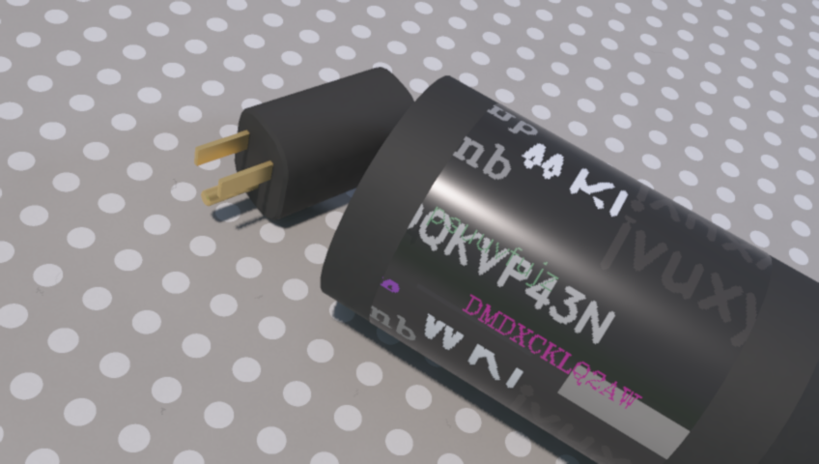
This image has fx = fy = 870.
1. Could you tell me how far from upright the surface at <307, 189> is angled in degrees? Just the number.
0
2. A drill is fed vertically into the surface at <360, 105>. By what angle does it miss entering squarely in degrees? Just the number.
8
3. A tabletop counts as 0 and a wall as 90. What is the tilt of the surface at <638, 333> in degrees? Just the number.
44
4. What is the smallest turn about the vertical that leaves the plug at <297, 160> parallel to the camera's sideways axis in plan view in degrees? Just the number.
37
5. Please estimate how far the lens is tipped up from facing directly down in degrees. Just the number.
41
